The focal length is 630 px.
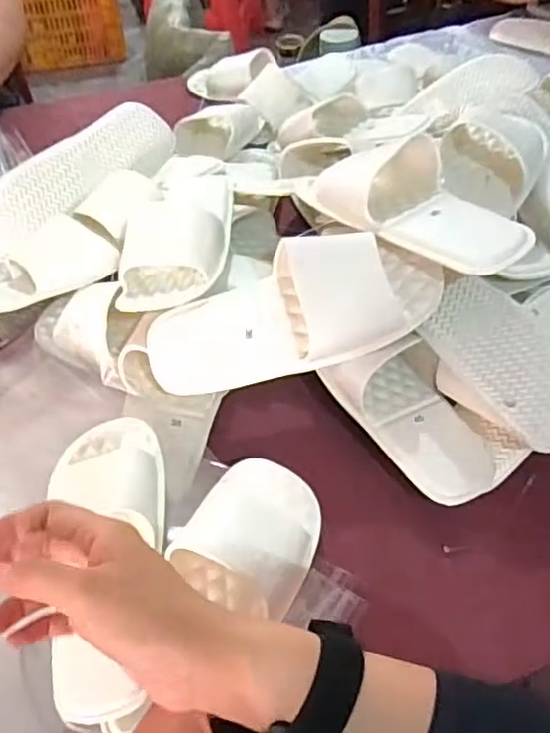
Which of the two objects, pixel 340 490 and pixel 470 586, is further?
pixel 340 490

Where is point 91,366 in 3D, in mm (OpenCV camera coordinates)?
(-179, 1, 618)

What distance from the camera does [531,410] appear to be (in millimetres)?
532

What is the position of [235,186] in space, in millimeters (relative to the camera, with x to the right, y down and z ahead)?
(-44, -195, 719)

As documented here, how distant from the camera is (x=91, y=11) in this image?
211.7cm

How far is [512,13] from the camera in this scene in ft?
3.506

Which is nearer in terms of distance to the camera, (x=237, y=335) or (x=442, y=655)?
(x=442, y=655)

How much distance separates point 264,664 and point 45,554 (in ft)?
0.449

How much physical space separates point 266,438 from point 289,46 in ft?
3.381

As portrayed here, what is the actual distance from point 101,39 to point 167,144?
1.614m

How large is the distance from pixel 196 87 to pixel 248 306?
1.772 ft

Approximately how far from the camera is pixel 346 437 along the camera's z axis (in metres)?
0.595

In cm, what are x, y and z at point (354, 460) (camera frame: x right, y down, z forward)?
(7.4, 8.9, 58.2)

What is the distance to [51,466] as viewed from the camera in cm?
56.7

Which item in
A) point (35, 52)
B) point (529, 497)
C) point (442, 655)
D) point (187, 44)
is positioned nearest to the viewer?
point (442, 655)

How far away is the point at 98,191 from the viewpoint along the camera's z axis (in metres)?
0.740

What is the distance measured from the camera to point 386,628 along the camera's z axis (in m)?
0.510

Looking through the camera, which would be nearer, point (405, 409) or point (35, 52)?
point (405, 409)

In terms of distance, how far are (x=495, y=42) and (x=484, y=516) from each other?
0.829 m

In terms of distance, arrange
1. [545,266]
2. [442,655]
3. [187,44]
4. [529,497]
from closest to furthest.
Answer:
1. [442,655]
2. [529,497]
3. [545,266]
4. [187,44]

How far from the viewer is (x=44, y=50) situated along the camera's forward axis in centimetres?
214.4

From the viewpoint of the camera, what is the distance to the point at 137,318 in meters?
0.631

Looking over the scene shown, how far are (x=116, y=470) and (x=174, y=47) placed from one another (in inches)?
33.84
